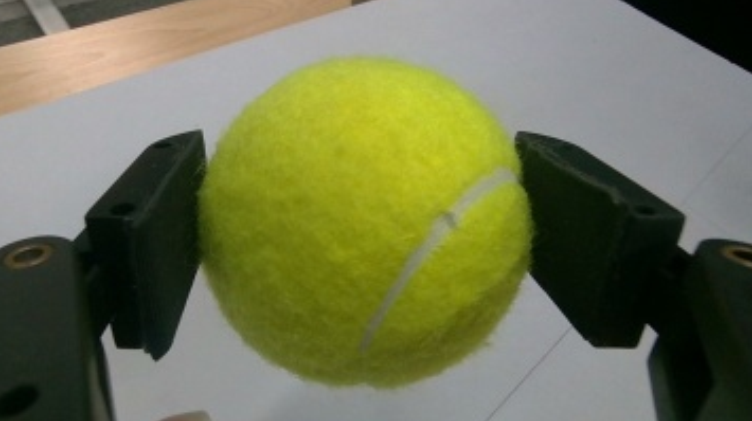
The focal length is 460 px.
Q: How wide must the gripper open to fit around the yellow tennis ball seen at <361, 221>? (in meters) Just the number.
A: 0.07
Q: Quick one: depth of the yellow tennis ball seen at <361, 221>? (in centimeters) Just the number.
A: 8
